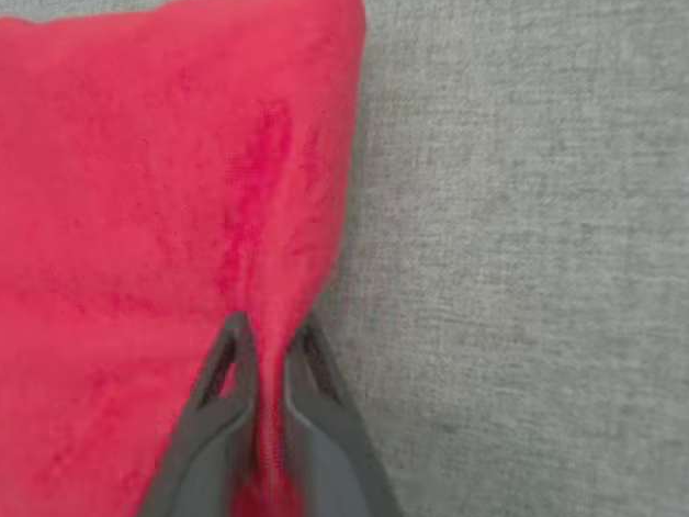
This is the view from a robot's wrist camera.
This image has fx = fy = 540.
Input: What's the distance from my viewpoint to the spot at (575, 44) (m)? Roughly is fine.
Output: 0.11 meters
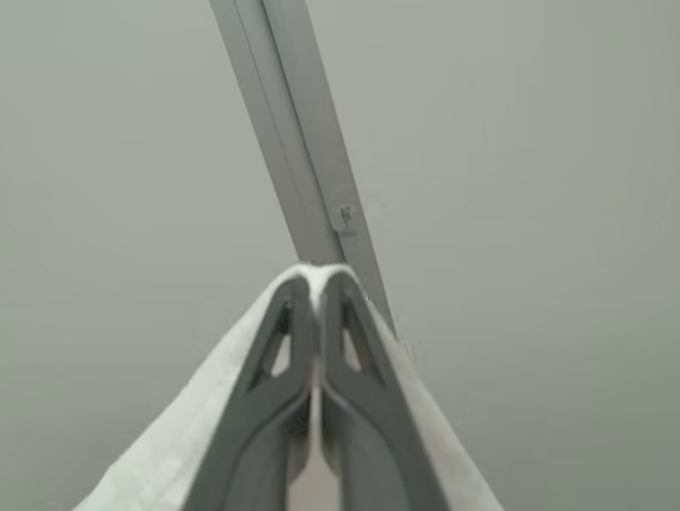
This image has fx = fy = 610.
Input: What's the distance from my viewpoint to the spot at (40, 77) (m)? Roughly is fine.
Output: 0.49 meters
